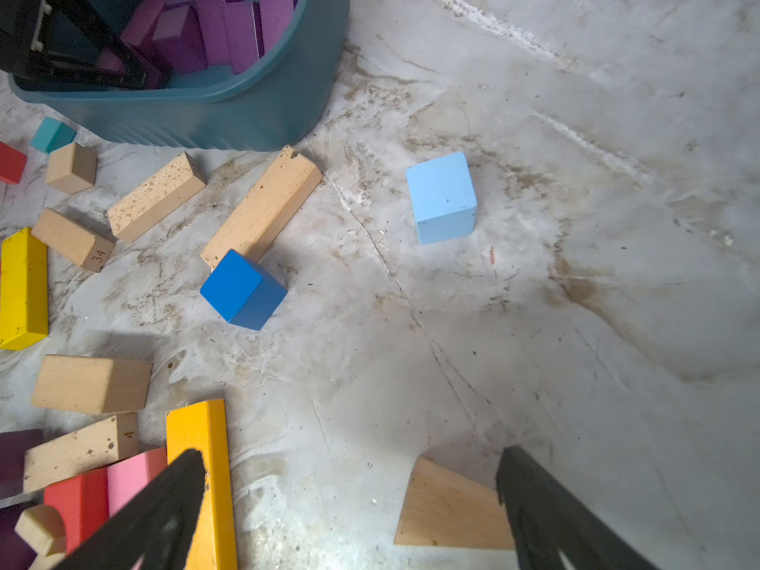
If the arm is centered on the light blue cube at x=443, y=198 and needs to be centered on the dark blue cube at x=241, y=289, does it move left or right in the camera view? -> Left.
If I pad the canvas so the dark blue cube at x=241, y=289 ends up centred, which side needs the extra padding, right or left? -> Left.
